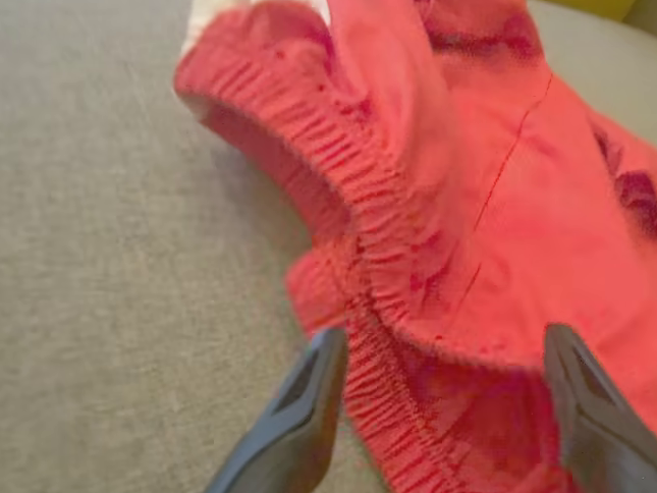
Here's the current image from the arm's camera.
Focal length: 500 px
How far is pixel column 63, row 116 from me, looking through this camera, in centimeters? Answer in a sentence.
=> Relative to the camera, pixel column 63, row 116 sits at a depth of 19 cm.
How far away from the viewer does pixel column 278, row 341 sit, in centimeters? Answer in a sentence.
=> In camera coordinates, pixel column 278, row 341 has a depth of 15 cm.
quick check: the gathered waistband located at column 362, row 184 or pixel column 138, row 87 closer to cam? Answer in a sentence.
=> Of the gathered waistband located at column 362, row 184 and pixel column 138, row 87, the shallower in depth is the gathered waistband located at column 362, row 184.
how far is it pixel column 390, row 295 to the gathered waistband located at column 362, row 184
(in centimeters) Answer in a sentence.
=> From pixel column 390, row 295 to the gathered waistband located at column 362, row 184 it is 3 cm.
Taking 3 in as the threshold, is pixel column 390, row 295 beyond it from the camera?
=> Yes
